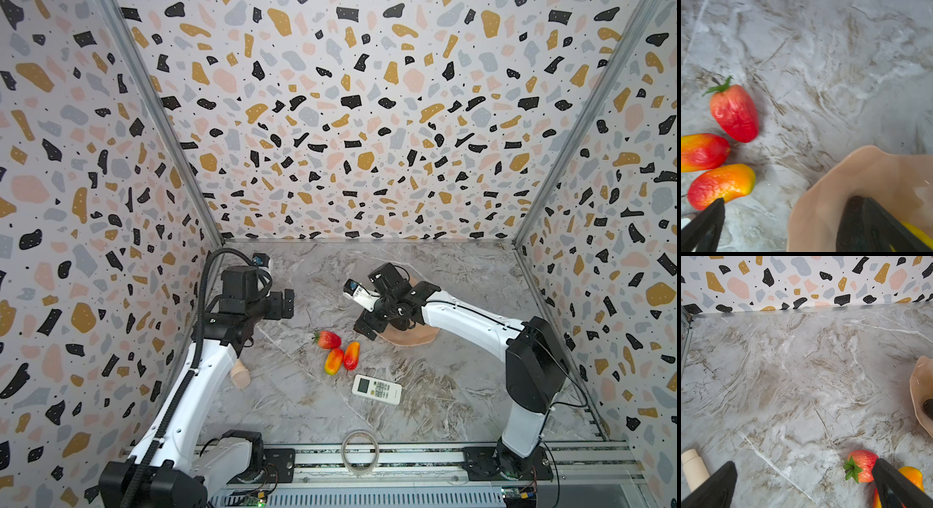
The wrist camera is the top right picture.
Operator: Relative to my fingertips, how far to the side is the mango at pixel (722, 185)? Give it in centimeters.
Robot: 8.1 left
Operator: how far ahead along the gripper direction is the mango at pixel (722, 185)
Give it in centimeters.
Robot: 5.5
